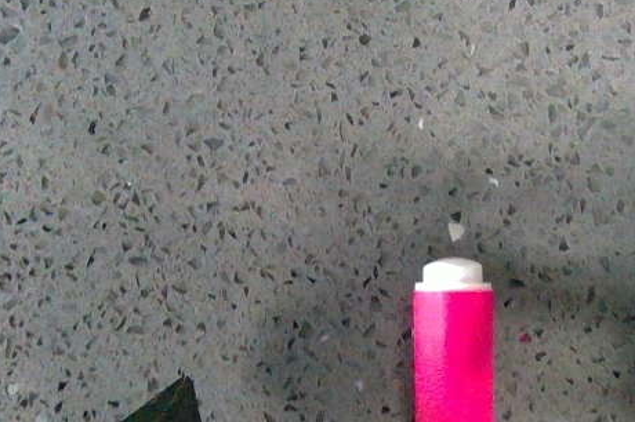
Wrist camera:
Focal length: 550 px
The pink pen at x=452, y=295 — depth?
Depth: 10 centimetres.

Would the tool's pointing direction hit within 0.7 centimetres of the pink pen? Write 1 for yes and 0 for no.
0

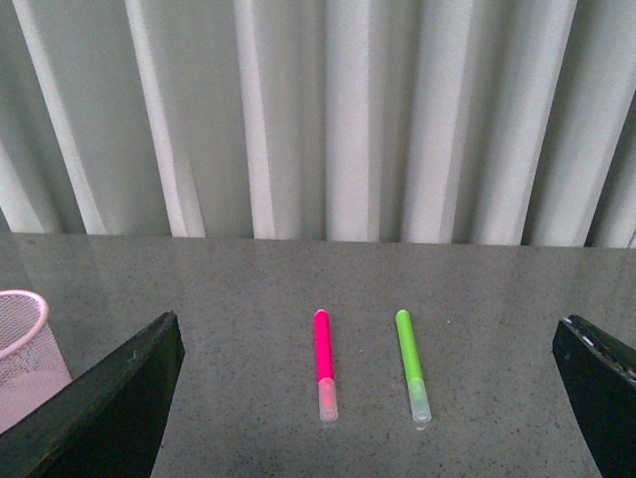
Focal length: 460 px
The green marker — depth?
Depth: 42 centimetres.

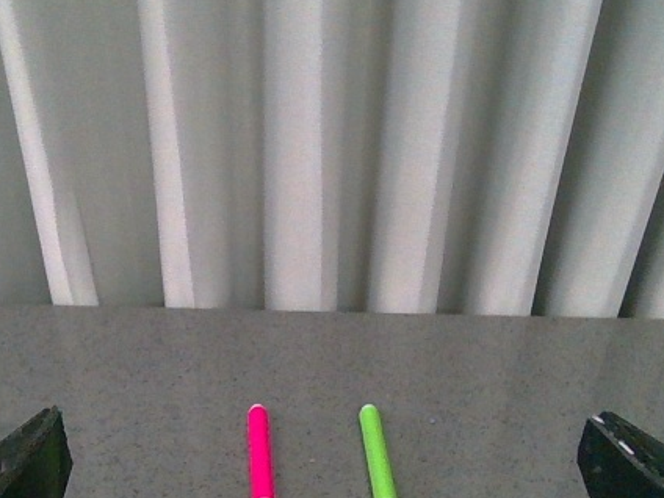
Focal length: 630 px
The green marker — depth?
Depth: 42 centimetres.

